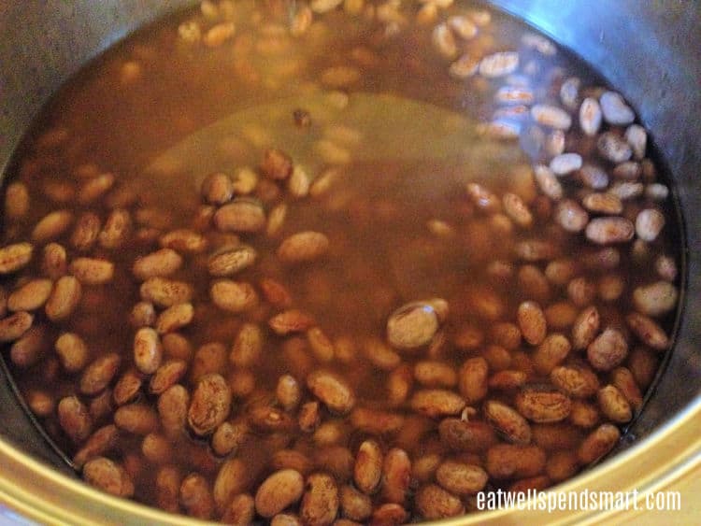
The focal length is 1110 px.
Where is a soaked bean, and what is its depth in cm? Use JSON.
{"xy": [208, 405], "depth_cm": 28.1}
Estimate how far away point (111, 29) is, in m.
0.372
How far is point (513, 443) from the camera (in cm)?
28.5
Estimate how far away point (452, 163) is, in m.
0.344
